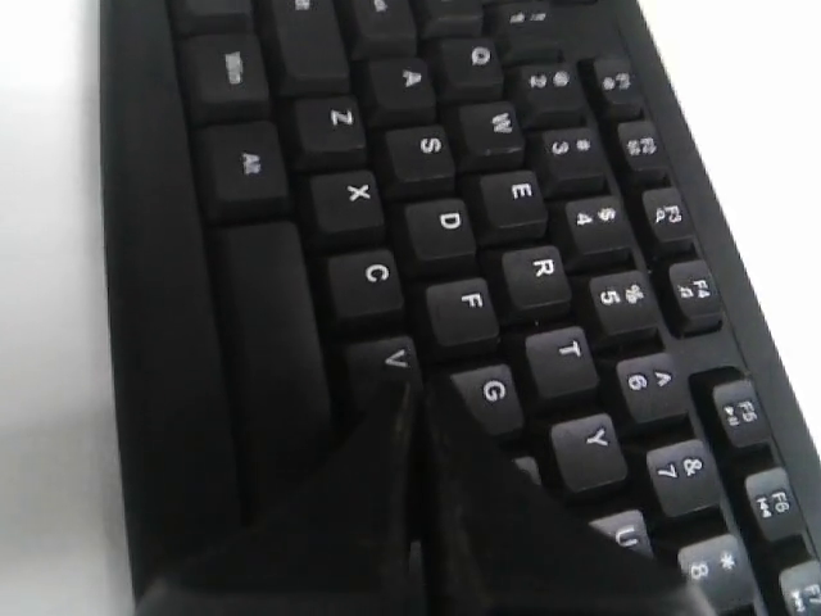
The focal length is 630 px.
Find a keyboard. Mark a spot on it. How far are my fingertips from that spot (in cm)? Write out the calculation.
Where the fingertips would meet: pixel (418, 459), depth ≈ 12.0 cm
Keyboard: pixel (366, 193), depth ≈ 13.9 cm
Ahead = object depth - fingertip depth = 13.9 - 12.0 = 1.9 cm
Right of the fingertips ≈ -1.1 cm
Down from the fingertips ≈ -5.3 cm
Total distance = sqrt(ahead^2 + right^2 + down^2) = sqrt(1.9^2 + (-1.1)^2 + (-5.3)^2) = 5.7 cm
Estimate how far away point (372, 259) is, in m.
0.134
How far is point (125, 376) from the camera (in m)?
0.125
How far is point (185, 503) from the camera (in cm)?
11.6
